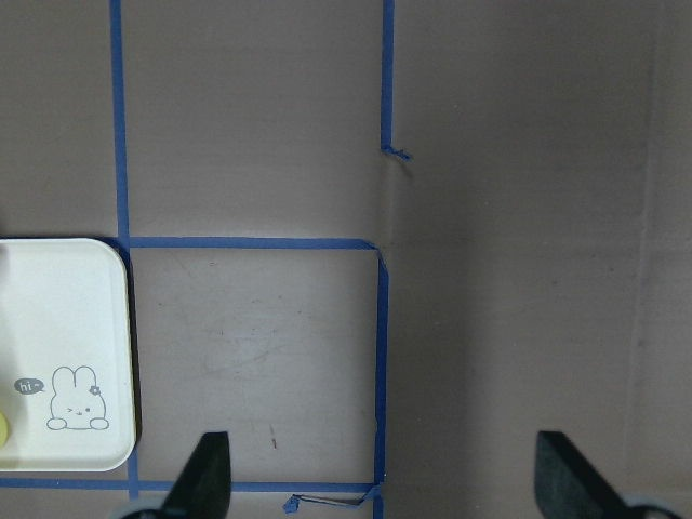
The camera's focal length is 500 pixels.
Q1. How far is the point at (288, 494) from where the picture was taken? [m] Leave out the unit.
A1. 0.492

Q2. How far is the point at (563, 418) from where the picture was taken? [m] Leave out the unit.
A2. 0.482

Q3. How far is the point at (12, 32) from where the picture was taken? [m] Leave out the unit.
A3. 0.441

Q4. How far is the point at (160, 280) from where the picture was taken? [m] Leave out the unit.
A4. 0.467

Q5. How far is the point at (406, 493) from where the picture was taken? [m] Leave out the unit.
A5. 0.491

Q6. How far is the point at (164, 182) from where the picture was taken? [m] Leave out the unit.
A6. 0.457

